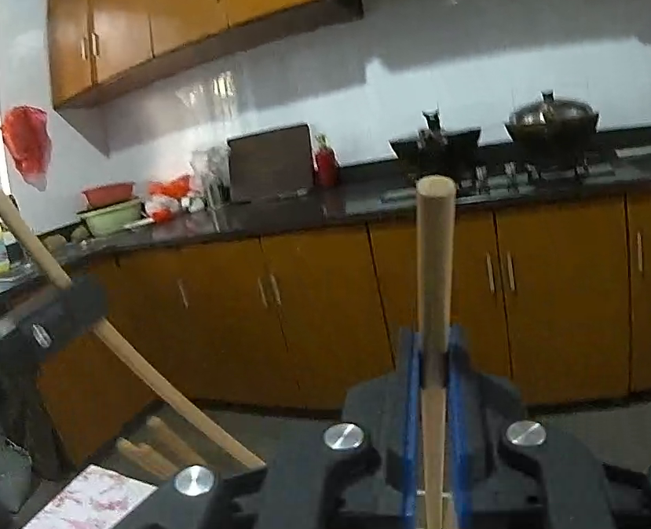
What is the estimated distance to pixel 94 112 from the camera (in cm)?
247.2

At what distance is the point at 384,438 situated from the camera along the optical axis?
8.5cm

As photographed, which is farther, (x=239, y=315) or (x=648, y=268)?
(x=239, y=315)

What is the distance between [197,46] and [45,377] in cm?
142.9

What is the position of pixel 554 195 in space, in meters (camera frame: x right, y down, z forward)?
(0.620, -0.187, 1.204)

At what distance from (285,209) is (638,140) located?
1.38 m

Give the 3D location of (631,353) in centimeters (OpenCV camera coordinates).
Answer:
(92.6, 29.8, 125.8)

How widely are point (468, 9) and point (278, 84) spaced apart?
0.89m

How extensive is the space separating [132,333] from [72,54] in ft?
4.54

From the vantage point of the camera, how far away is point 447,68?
68.64 inches

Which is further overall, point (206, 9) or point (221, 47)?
point (221, 47)

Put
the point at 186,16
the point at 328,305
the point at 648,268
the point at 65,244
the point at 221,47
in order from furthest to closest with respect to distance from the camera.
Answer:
the point at 65,244 > the point at 221,47 > the point at 186,16 > the point at 328,305 > the point at 648,268

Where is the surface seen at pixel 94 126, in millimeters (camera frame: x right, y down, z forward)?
(-1366, -738, 2480)

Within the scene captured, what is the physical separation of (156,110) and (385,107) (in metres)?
1.28

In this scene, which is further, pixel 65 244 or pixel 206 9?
pixel 65 244

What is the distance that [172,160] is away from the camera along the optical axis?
2.41 metres

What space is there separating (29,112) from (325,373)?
73.03 inches

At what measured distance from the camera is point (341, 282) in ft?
5.06

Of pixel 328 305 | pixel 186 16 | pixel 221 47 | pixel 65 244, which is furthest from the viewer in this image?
pixel 65 244

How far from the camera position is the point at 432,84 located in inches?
70.22

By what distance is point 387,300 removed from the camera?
150.2cm

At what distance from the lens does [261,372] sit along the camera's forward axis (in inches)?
71.06

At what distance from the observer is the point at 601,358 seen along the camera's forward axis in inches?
51.21
